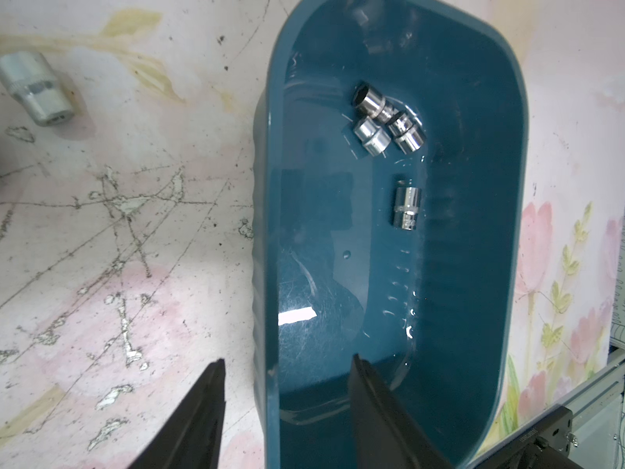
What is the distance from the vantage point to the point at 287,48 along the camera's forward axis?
0.09 metres

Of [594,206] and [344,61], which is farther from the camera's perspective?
[594,206]

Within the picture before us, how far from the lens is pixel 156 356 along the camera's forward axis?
14.4cm

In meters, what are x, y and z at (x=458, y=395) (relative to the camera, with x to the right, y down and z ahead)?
(0.104, 0.108, 0.203)

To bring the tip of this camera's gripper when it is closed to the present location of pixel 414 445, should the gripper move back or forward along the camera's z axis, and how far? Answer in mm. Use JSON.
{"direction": "back", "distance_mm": 33}

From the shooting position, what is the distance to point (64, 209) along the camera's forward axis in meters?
0.12

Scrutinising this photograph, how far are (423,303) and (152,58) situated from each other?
241 millimetres

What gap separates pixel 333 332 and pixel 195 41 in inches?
7.59

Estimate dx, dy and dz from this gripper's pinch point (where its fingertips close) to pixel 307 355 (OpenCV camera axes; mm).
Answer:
(4, 32, 94)

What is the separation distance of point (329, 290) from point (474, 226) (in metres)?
0.11

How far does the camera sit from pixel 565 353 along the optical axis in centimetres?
39.8

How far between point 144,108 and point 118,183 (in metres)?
0.04

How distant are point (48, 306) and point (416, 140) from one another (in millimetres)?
238

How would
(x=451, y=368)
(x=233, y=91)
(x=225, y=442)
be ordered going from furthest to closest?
(x=451, y=368) > (x=225, y=442) > (x=233, y=91)

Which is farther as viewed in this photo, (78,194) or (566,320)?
(566,320)

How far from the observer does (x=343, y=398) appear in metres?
0.20

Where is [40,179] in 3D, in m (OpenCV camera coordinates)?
(-0.126, -0.024, 0.110)

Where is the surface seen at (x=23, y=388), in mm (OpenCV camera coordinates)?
(-140, 70, 116)

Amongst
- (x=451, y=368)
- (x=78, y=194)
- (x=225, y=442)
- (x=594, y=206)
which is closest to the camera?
(x=78, y=194)

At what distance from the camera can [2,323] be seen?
0.11m

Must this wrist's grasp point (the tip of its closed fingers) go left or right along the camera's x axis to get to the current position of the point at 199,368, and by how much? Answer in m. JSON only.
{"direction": "left", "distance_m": 0.060}

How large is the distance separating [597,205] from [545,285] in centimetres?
14.3

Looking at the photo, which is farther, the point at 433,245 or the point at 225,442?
the point at 433,245

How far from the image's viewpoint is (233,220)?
0.16 m

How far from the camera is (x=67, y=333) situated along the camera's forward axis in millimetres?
122

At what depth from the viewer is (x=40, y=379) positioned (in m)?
0.12

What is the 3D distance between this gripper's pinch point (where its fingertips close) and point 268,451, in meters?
0.04
